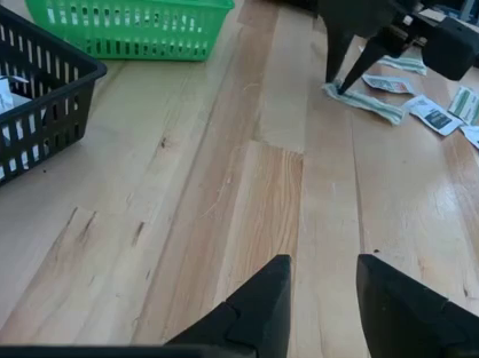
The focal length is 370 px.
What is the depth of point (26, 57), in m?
0.23
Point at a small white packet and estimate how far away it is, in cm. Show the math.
Location: (423, 108)
Endpoints: (410, 100), (454, 129)
Apparent size = sqrt((454 - 410)^2 + (129 - 100)^2) = 53 px
Physical size ≈ 5.7 cm
Distance = focal length * physical size / apparent size = 370 * 5.7 / 53 = 39.8 cm
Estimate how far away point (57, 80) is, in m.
0.23
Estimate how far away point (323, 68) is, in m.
0.41
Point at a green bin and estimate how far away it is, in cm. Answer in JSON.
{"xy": [138, 29], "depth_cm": 29.1}
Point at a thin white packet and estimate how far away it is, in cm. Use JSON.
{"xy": [395, 85], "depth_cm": 42.6}
